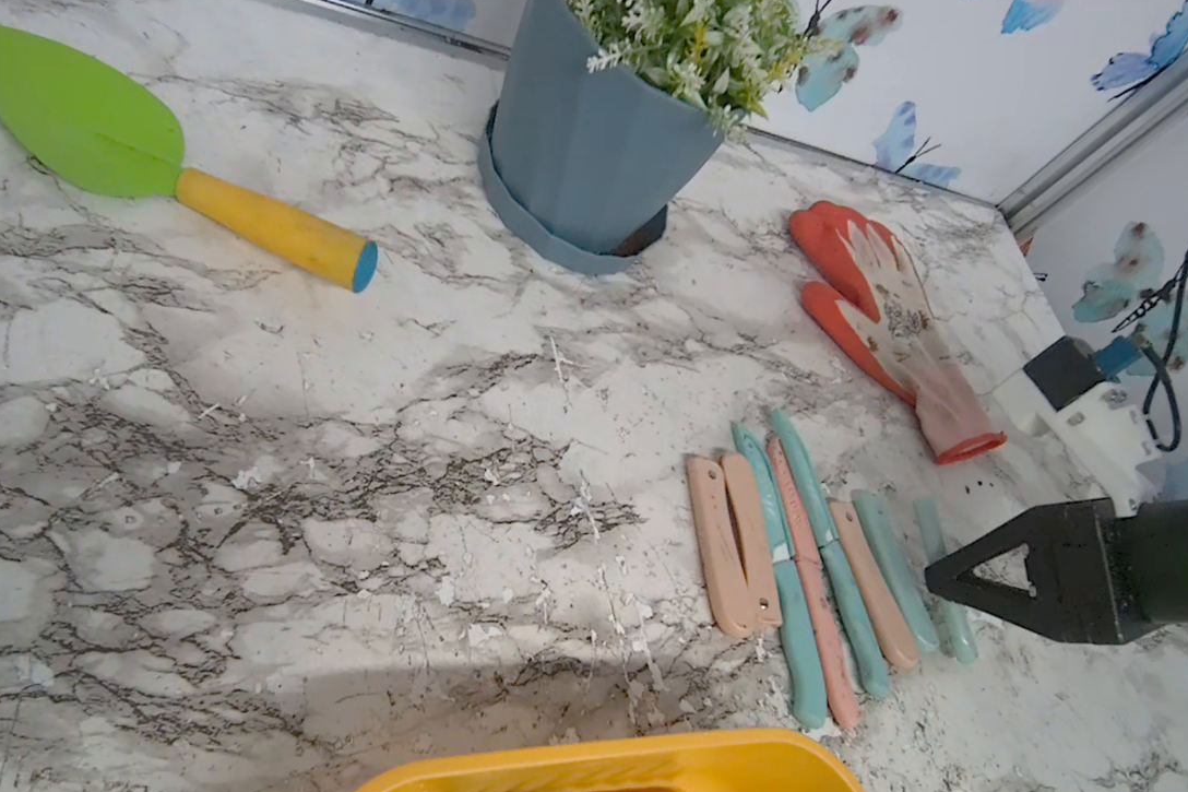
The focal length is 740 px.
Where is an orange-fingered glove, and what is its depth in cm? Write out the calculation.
Position in the image: (867, 304)
Opposite edges: (815, 203), (953, 462)
Size in the image = sqrt((953 - 815)**2 + (462 - 203)**2) = 293 px
True size ~ 21.5 cm
Distance = focal length * true size / size in the image = 740 * 21.5 / 293 = 54.3 cm
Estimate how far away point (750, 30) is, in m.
0.350
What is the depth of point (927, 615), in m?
0.462
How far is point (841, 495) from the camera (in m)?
0.487
